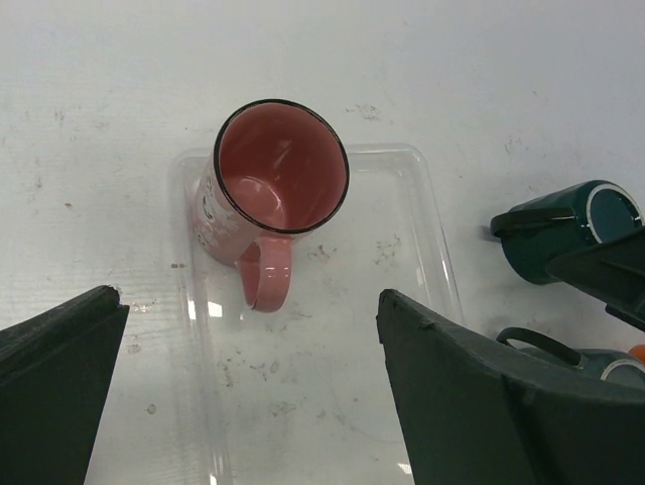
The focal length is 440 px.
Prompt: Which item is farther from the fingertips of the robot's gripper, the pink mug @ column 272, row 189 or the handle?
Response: the pink mug

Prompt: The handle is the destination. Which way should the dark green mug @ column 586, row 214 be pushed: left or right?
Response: left

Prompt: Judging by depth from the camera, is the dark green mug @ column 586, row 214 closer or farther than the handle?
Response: farther

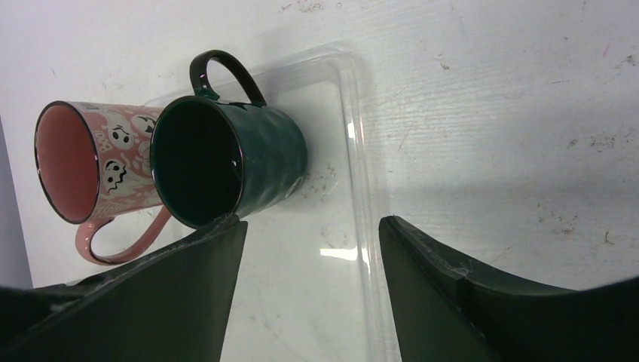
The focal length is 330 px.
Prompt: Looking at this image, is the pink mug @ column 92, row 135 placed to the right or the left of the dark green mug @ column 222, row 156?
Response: left

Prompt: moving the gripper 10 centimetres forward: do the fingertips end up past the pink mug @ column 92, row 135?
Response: yep

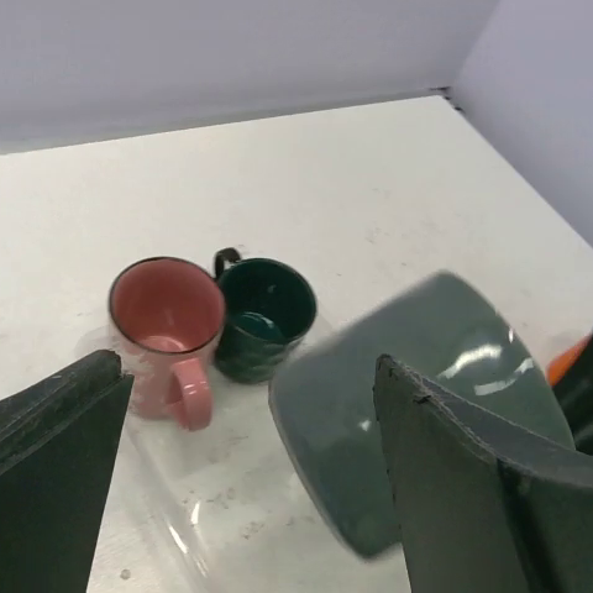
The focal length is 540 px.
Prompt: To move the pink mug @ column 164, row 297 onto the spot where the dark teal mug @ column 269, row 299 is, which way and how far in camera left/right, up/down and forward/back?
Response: 8.6 centimetres right / 0.2 centimetres down / 7.5 centimetres forward

